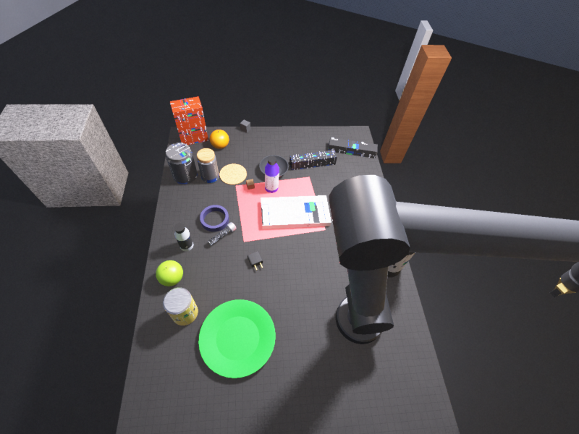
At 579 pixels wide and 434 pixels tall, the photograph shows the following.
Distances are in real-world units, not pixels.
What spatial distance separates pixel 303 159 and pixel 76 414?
1522mm

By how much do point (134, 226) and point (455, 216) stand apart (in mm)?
1959

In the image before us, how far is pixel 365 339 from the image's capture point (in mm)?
934

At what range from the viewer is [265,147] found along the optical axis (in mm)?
1375

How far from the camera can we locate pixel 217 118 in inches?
104.70

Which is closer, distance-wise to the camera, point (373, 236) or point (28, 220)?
point (373, 236)

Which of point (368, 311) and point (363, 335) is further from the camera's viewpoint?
point (363, 335)

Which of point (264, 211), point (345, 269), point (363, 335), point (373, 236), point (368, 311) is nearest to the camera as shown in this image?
point (373, 236)

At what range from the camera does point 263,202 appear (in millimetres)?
1186

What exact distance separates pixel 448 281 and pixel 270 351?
145.5cm

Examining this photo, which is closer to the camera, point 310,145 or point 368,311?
point 368,311

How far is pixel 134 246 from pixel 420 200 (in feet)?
6.151

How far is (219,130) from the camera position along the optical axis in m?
1.317

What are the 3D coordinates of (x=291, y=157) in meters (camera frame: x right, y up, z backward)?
(0.007, 0.229, -1.288)

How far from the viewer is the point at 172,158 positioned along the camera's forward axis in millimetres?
1137

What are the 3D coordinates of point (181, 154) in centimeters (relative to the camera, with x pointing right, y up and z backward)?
(-37.0, 21.4, -114.8)

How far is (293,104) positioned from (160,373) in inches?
93.63

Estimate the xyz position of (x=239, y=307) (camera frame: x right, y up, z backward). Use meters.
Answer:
(-0.148, -0.265, -0.987)

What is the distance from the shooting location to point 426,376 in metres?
0.922

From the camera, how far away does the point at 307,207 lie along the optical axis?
118.5 cm

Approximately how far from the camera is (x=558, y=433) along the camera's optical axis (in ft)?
5.181

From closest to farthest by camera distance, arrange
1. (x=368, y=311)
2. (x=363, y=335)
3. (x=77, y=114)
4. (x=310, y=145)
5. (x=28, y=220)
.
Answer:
(x=368, y=311)
(x=363, y=335)
(x=310, y=145)
(x=77, y=114)
(x=28, y=220)

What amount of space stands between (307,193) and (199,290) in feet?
1.693
